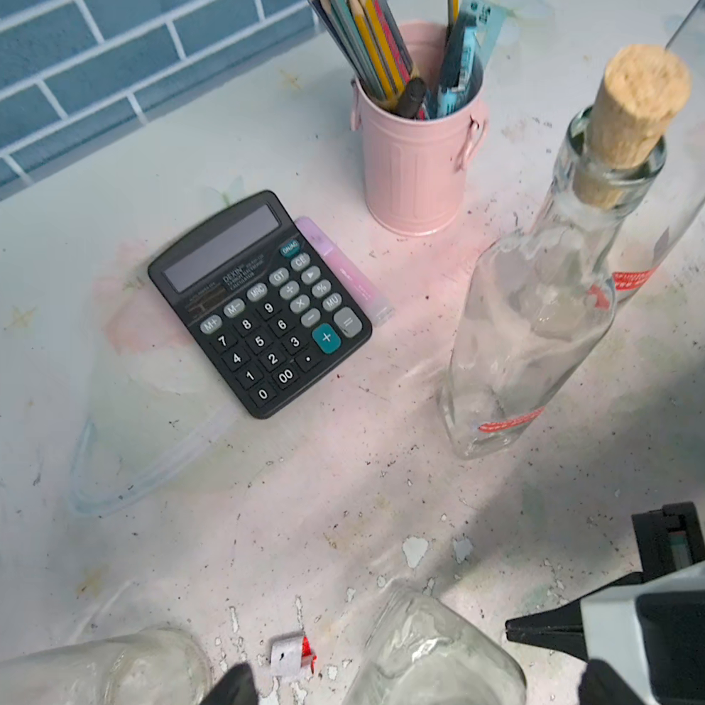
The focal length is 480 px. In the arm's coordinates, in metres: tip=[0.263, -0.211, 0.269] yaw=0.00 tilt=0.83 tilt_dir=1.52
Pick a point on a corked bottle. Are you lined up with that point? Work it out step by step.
Corked bottle: pixel (539, 298)
Where the gripper would land if it went straight down: (397, 610)
Error right in the picture ~ 0.052 m
Error up in the picture ~ 0.115 m
Picture right, in the arm's axes = (cos(yaw), sin(yaw)) = (cos(0.00), sin(0.00)) = (1.000, 0.000)
Picture up, in the arm's axes = (-sin(yaw), cos(yaw)) = (0.000, 1.000)
Move = error right * picture right + error up * picture up = 0.052 * (1.000, 0.000) + 0.115 * (0.000, 1.000) = (0.052, 0.115) m
New position = tip + move = (0.263, -0.211) + (0.052, 0.115) = (0.315, -0.096) m
Length of the move = sqrt(0.052**2 + 0.115**2) = 0.126 m
Lined up (within 0.02 m)? 0.126 >= 0.02, so no
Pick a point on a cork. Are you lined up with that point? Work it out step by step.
Cork: pixel (648, 85)
Where the gripper would land if it went straight down: (397, 610)
Error right in the picture ~ 0.057 m
Error up in the picture ~ 0.125 m
Picture right, in the arm's axes = (cos(yaw), sin(yaw)) = (cos(0.00), sin(0.00)) = (1.000, 0.000)
Picture up, in the arm's axes = (-sin(yaw), cos(yaw)) = (0.000, 1.000)
Move = error right * picture right + error up * picture up = 0.057 * (1.000, 0.000) + 0.125 * (0.000, 1.000) = (0.057, 0.125) m
New position = tip + move = (0.263, -0.211) + (0.057, 0.125) = (0.320, -0.086) m
Length of the move = sqrt(0.057**2 + 0.125**2) = 0.137 m
Lined up (within 0.02 m)? 0.137 >= 0.02, so no
